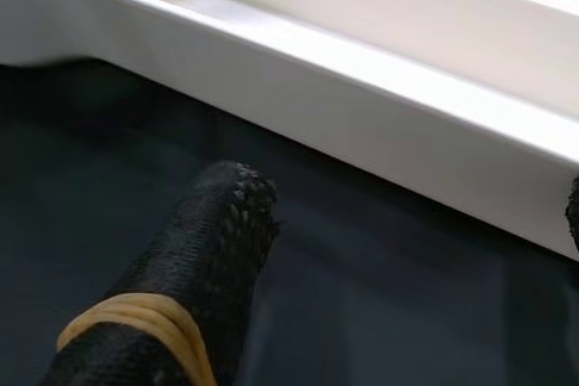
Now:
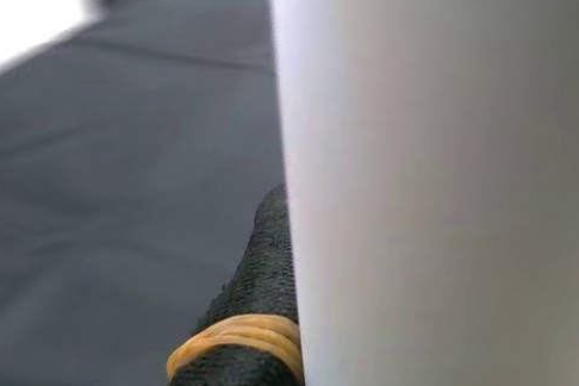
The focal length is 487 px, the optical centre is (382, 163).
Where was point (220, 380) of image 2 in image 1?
moved
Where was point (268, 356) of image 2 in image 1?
moved
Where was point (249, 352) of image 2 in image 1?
moved
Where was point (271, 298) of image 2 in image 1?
moved
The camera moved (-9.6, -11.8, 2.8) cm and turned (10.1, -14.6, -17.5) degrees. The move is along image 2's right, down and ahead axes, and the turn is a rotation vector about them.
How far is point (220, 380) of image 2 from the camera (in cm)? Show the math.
In image 1: it moved, so can't triangulate
Depth ≈ 6.3 cm
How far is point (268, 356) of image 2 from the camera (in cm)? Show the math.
In image 1: it moved, so can't triangulate
Depth ≈ 6.4 cm
